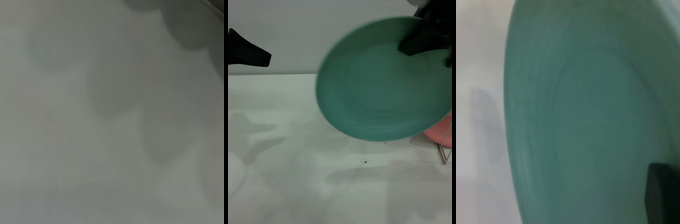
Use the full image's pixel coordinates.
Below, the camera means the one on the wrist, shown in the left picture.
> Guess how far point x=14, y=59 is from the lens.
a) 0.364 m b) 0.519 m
a) 0.364 m
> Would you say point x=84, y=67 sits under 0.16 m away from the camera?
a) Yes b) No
b) No
